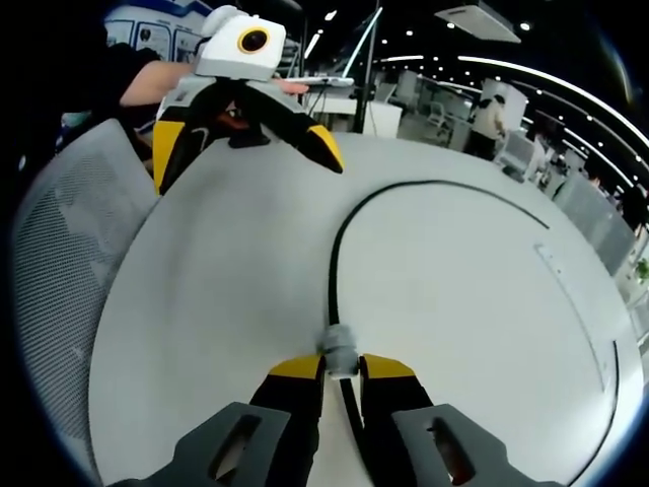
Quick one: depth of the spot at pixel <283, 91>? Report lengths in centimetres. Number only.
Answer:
16.4
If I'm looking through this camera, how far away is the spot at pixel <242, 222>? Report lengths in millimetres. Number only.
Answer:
208
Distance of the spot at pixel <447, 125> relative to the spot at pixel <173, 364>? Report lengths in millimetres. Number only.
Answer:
4688
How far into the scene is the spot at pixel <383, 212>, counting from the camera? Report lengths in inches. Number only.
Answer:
9.5
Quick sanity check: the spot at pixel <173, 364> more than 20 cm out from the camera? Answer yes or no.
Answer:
No
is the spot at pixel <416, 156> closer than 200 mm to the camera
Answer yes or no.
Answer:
No
